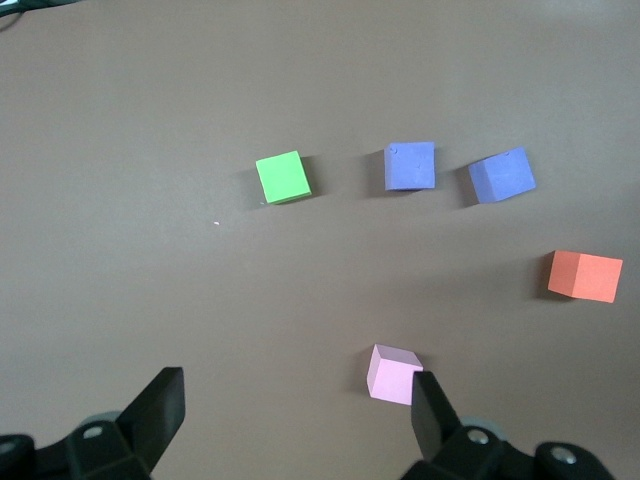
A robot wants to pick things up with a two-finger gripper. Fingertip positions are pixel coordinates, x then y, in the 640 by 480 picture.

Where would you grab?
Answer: [[365, 367], [411, 377]]

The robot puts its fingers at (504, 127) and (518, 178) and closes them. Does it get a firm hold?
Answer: No

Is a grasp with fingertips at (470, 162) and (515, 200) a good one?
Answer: Yes

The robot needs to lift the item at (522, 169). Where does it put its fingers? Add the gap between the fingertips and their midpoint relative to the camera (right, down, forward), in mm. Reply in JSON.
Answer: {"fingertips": [[490, 151], [503, 202]], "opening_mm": 75, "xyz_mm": [250, -96, 554]}

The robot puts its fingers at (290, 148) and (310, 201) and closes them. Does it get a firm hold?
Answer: Yes

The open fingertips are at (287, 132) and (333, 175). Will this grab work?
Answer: No

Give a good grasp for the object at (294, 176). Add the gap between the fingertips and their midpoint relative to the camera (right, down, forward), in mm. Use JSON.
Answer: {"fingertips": [[258, 186], [312, 171]], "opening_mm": 80, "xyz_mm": [-54, -93, 553]}

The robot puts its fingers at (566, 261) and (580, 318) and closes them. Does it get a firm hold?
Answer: No

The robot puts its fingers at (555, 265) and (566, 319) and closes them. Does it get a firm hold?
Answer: No

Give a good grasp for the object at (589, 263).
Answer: [[579, 301], [583, 247]]

